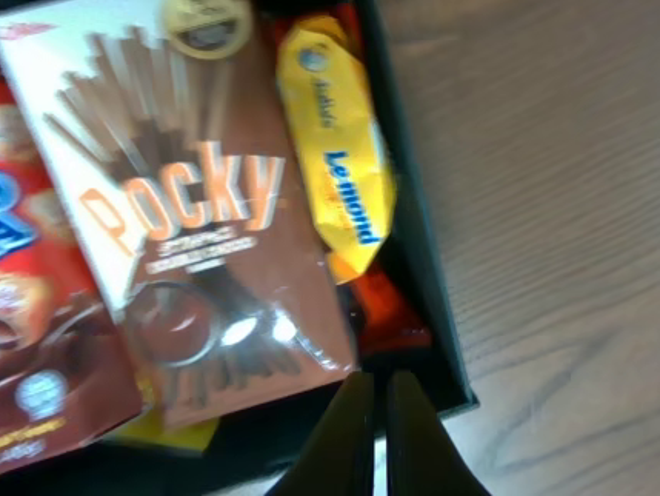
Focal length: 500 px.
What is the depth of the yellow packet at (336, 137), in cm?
15.9
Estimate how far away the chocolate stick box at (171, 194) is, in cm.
15.8
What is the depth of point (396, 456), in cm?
6.4
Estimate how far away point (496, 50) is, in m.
0.238
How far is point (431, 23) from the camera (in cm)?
23.2
